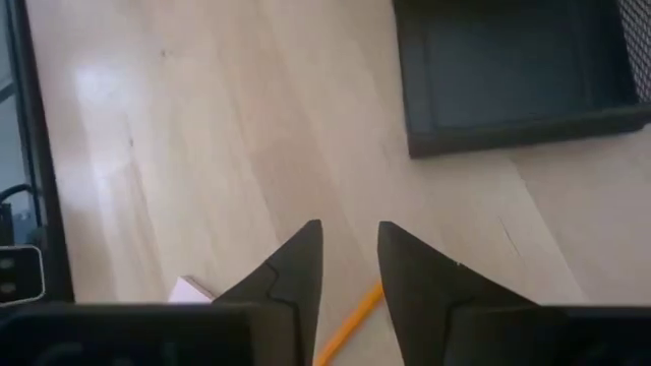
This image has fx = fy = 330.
[INFO] distance camera to the orange pencil at pixel (349,322): 0.19 m
[INFO] dist the orange pencil at pixel (349,322) to the spot at pixel (204,197): 0.13 m
[INFO] the spot at pixel (178,222) depth: 0.24 m
[INFO] the spot at pixel (275,20) depth: 0.23 m
[INFO] range to the spot at pixel (639,285): 0.15 m
[INFO] camera-to-spot at pixel (219,131) distance: 0.24 m
[INFO] the spot at pixel (178,28) depth value: 0.26 m
[INFO] the spot at pixel (114,31) to the spot at pixel (204,197) depth separation: 0.06 m
